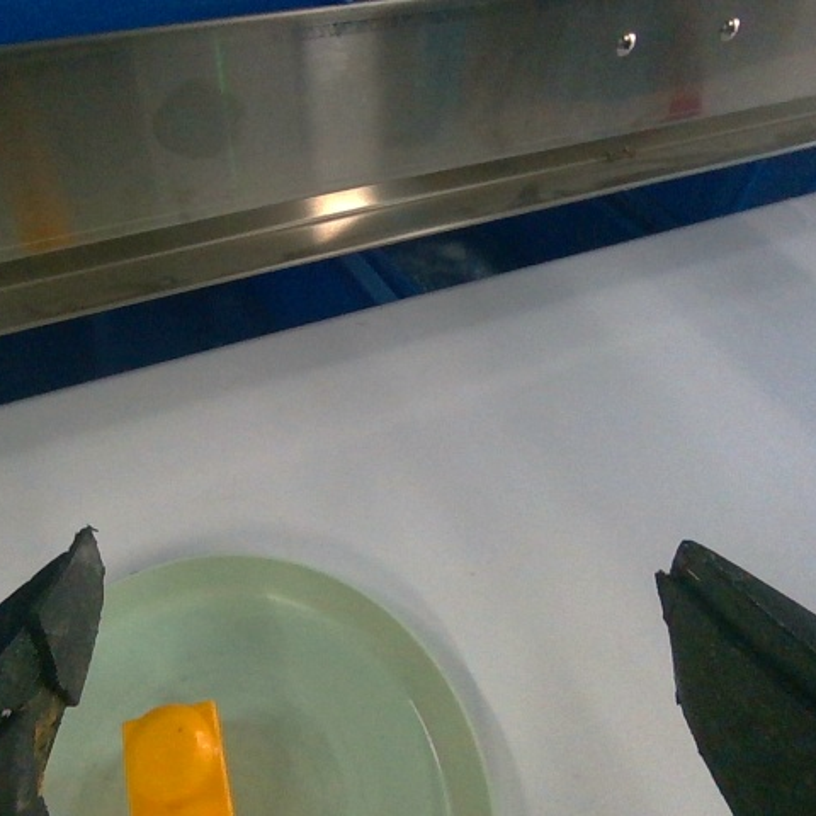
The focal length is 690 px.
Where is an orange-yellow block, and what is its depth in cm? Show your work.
Location: (175, 760)
Edge pixels: (124, 769), (224, 756)
Size in pixels = √((224 − 124)² + (769 − 756)²) = 101 px
True size ≈ 2.8 cm
Depth = focal length × true size ÷ size in pixels = 690 × 2.8 ÷ 101 = 19.1 cm
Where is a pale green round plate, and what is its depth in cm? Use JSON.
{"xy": [345, 723], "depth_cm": 25.5}
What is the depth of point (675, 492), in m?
0.33
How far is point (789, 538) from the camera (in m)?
0.32
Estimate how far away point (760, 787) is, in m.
0.09
